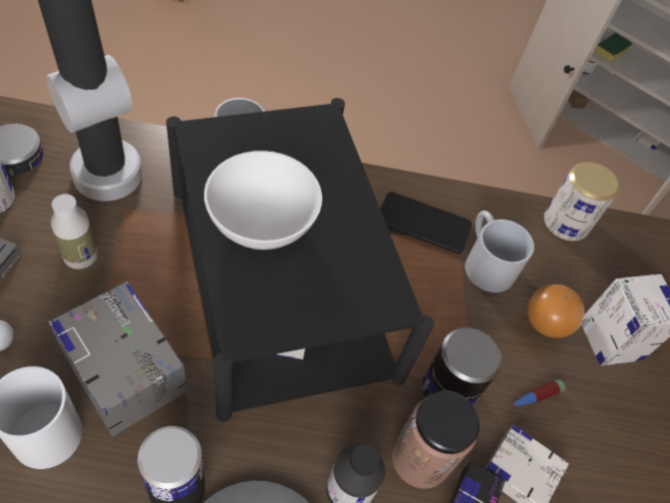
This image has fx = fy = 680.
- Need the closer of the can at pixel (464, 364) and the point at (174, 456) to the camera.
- That would be the point at (174, 456).
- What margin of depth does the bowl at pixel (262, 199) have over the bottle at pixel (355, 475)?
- 5.0 inches, approximately.
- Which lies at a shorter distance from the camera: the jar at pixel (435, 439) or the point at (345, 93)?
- The jar at pixel (435, 439) is nearer the lens.
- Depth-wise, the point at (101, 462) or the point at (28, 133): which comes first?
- Pretty sure it's the point at (101, 462).
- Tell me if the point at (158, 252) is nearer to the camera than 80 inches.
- Yes.
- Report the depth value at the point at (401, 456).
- Depth: 32.0 inches.
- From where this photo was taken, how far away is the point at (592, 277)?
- Approximately 41.8 inches.
